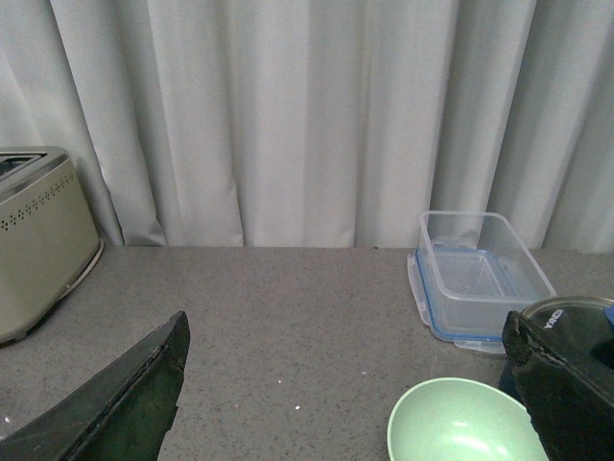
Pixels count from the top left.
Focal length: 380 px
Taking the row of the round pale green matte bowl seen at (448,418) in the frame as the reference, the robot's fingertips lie above it.
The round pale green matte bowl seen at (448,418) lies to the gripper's right.
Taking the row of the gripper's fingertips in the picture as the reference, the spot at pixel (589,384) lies below it.
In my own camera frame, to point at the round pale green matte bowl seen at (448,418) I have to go down.
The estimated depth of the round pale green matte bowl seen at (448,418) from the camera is 356 mm.
